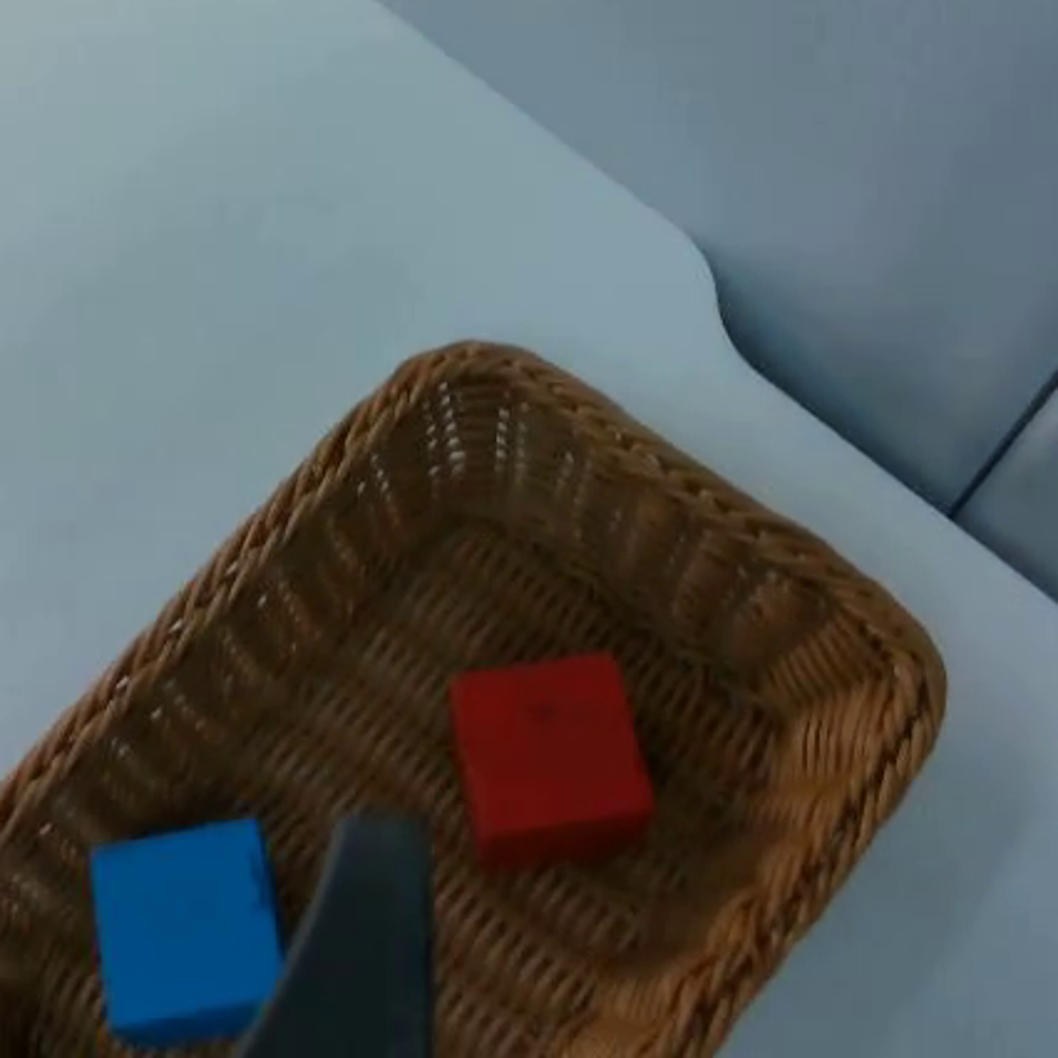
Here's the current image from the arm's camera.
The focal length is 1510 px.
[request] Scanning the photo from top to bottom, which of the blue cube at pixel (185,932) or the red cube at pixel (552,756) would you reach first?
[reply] the red cube
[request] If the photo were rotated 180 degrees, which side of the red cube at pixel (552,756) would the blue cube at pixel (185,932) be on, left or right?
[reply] right
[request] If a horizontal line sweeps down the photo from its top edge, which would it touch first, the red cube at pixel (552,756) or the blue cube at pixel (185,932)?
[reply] the red cube
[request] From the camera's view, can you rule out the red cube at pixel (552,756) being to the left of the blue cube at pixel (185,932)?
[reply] yes
